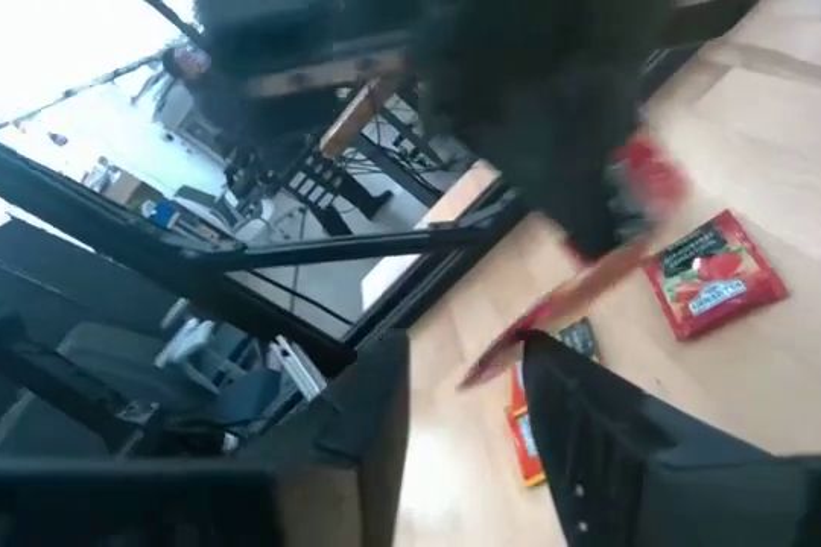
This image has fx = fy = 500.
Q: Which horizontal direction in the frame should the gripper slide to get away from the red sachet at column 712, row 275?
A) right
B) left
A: B
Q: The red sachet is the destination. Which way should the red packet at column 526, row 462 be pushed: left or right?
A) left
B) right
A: B
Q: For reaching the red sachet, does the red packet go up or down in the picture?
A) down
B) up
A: B
